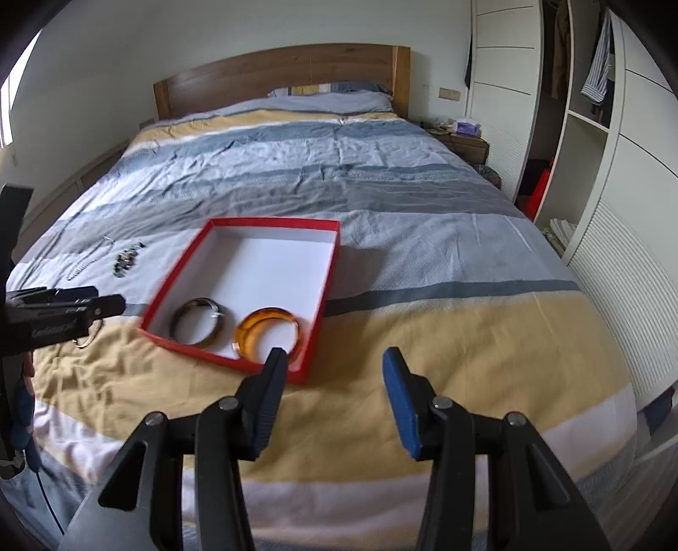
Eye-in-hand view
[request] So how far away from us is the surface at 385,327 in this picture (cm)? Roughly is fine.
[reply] 26 cm from the camera.
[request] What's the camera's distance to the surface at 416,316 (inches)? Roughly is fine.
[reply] Somewhere near 11 in.
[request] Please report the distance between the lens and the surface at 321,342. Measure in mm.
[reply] 257 mm from the camera.
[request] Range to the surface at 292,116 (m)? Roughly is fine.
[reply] 1.14 m.
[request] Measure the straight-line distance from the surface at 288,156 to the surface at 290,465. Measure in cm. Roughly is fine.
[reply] The distance is about 74 cm.
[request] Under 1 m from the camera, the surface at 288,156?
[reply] yes
